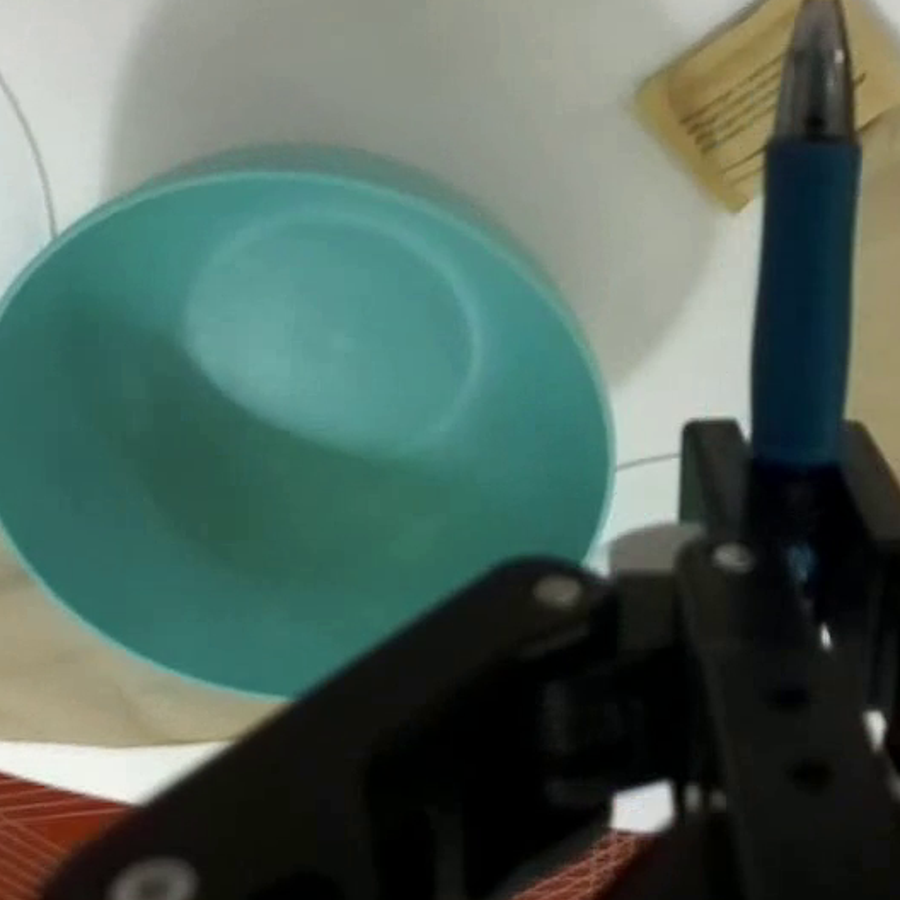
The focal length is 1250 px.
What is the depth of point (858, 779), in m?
0.088
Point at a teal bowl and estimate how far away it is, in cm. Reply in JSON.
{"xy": [288, 416], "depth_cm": 38.7}
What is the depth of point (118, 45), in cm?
33.6
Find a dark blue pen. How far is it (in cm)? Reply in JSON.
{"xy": [812, 161], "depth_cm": 14.7}
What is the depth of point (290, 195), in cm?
34.4
